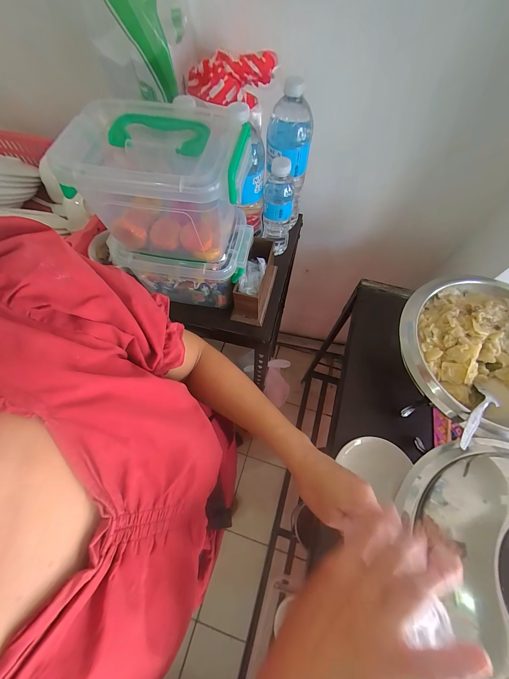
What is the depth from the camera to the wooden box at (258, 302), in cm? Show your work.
Edge pixels: (267, 239), (243, 323)
Actual size across the line of sight: about 16.6 cm
Size in the image = sqrt((267 - 243)^2 + (323 - 239)^2) = 87 px
Focal length: about 260 px
Depth = focal length * actual size / size in the image = 260 * 16.6 / 87 = 49.6 cm
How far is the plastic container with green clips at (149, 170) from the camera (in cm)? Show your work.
Edge pixels: (49, 164), (250, 164)
Actual size across the line of sight: about 28.2 cm
Size in the image = 250 - 49 = 201 px
Depth = focal length * actual size / size in the image = 260 * 28.2 / 201 = 36.5 cm
